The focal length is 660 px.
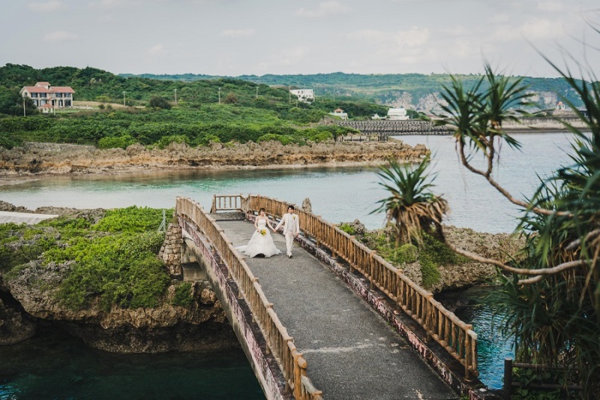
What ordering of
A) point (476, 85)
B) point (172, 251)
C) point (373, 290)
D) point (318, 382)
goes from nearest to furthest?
point (476, 85), point (318, 382), point (373, 290), point (172, 251)

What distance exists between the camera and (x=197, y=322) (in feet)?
73.2

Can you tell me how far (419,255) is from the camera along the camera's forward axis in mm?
24719

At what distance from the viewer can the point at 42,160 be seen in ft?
252

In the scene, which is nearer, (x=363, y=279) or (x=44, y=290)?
(x=363, y=279)

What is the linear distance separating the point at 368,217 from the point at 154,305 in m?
28.1

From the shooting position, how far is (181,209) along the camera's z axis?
24.8 metres

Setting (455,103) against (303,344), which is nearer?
(455,103)

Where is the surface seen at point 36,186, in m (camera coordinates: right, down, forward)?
(-26.64, -1.36, 66.44)

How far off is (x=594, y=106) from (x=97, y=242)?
2187 centimetres

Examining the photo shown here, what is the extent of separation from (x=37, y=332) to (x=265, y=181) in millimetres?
48317

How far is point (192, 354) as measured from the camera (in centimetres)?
2252

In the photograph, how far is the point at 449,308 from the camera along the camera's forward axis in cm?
2541

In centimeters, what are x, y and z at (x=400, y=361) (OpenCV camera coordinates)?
(175, 280, 1144)

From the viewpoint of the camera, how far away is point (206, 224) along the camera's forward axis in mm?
20094

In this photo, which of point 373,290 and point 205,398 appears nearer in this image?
point 373,290

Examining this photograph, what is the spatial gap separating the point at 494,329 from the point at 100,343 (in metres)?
14.1

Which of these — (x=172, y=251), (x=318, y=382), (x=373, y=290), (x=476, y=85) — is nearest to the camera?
(x=476, y=85)

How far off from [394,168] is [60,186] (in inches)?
2520

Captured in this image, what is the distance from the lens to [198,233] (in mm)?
21219

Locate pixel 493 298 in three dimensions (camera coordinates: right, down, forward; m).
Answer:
(3.16, 1.60, 10.73)

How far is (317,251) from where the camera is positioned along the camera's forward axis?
18.2 meters

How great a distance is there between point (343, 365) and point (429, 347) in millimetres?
1519
